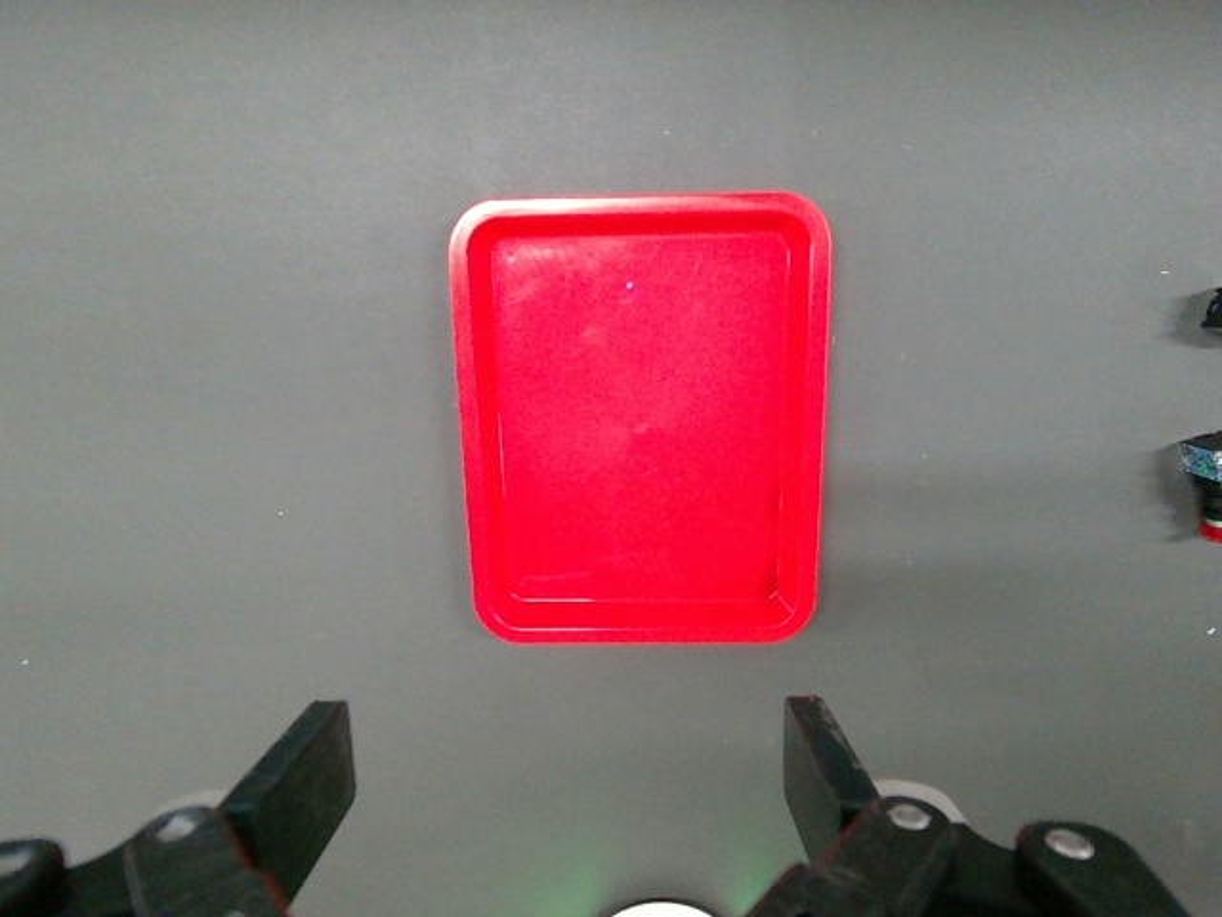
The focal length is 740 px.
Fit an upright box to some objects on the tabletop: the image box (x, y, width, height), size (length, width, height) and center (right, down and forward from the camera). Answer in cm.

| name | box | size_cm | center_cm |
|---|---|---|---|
| red plastic tray | [451, 193, 380, 449] | [32.8, 26.4, 2.3] | [2.3, -2.2, 55.5] |

